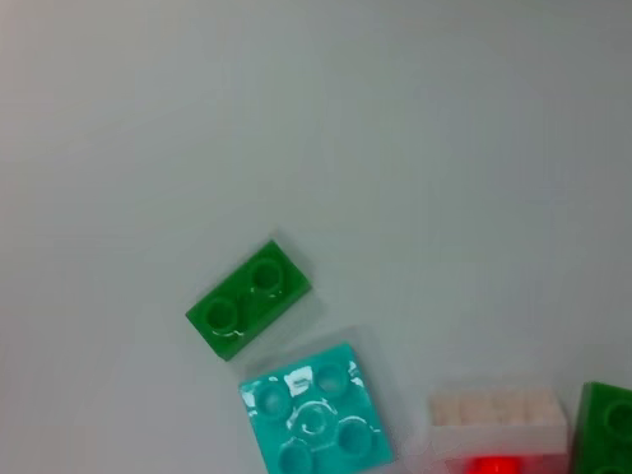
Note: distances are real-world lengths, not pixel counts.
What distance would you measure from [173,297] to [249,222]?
0.03 meters

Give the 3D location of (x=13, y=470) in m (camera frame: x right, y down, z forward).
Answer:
(-0.082, 0.063, 0.208)

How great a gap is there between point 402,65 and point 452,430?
0.340ft

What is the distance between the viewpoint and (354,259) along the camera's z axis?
0.21 m

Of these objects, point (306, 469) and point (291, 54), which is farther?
point (291, 54)

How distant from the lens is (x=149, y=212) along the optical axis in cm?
22.2

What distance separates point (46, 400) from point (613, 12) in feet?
0.63

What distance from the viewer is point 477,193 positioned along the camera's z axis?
214mm

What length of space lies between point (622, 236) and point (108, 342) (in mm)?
142

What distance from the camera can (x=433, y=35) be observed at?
22.7 centimetres

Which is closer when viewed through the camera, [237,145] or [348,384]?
[348,384]

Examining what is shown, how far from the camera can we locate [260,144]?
224 mm

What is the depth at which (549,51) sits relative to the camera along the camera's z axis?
22.2cm

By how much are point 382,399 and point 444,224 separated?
0.05 metres

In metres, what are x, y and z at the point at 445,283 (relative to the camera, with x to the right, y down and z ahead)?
(0.035, 0.013, 0.209)

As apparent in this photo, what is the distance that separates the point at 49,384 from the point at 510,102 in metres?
0.15

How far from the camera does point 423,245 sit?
8.35 inches

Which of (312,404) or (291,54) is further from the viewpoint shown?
(291,54)

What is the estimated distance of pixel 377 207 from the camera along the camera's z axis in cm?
21.6

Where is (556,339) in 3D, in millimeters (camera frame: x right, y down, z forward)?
(63, 27, 203)

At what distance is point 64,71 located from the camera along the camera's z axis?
0.24 metres
